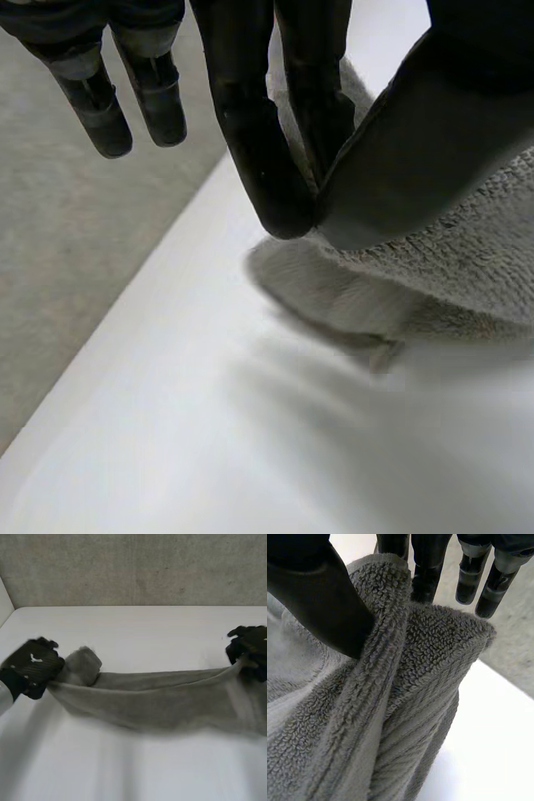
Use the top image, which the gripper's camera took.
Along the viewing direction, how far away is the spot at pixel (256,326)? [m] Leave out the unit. 0.378
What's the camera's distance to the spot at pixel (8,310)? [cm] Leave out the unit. 62.0
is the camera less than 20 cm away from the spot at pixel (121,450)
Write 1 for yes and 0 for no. 0
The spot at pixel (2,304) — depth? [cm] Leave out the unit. 61.5
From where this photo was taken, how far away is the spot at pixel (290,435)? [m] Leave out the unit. 0.277
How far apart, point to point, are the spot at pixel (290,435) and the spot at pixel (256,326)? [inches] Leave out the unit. 4.7
